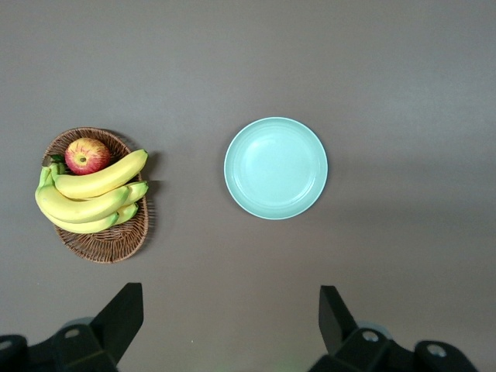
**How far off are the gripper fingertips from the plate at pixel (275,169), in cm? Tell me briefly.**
Distance from the fingertips to the plate: 45.0 centimetres.

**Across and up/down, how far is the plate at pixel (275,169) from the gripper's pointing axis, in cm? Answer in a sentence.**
Move the gripper 5.9 centimetres to the right and 6.4 centimetres up.

